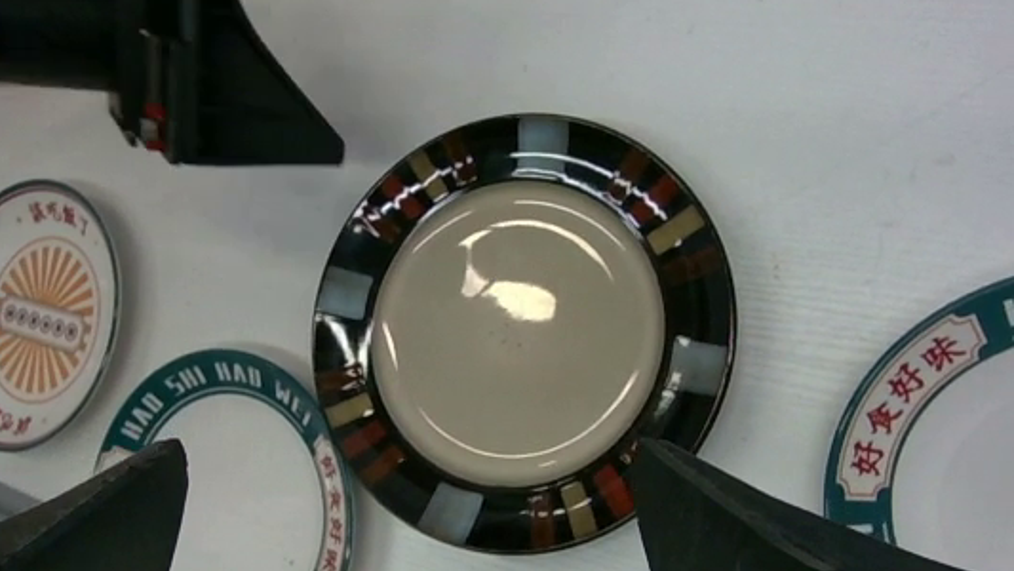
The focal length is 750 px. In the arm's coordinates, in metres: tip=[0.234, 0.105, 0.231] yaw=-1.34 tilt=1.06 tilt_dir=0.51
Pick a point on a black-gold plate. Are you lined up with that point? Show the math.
Black-gold plate: at (524, 330)
Spot straight below the gripper: (626, 461)
Error right in the picture ≈ -0.049 m
Error up in the picture ≈ 0.067 m
Picture right, in the arm's axes = (cos(yaw), sin(yaw)) = (cos(-1.34), sin(-1.34)) = (0.229, -0.973)
Picture up, in the arm's axes = (-sin(yaw), cos(yaw)) = (0.973, 0.229)
Move = error right × picture right + error up × picture up = -0.049 × (0.229, -0.973) + 0.067 × (0.973, 0.229) = (0.054, 0.063) m
New position = tip + move = (0.234, 0.105) + (0.054, 0.063) = (0.288, 0.168) m
Length of the move = √(0.054² + 0.063²) = 0.083 m
Lined up (within 0.02 m)? 0.083 ≥ 0.02, so no
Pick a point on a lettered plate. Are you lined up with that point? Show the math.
Lettered plate: at (236, 539)
Spot straight below the gripper: (626, 461)
Error right in the picture ≈ -0.234 m
Error up in the picture ≈ -0.046 m
Picture right, in the arm's axes = (cos(yaw), sin(yaw)) = (cos(-1.34), sin(-1.34)) = (0.229, -0.973)
Picture up, in the arm's axes = (-sin(yaw), cos(yaw)) = (0.973, 0.229)
Move = error right × picture right + error up × picture up = -0.234 × (0.229, -0.973) + (-0.046) × (0.973, 0.229) = (-0.098, 0.217) m
New position = tip + move = (0.234, 0.105) + (-0.098, 0.217) = (0.136, 0.322) m
Length of the move = √((-0.098)² + 0.217²) = 0.238 m
Lined up (within 0.02 m)? 0.238 ≥ 0.02, so no
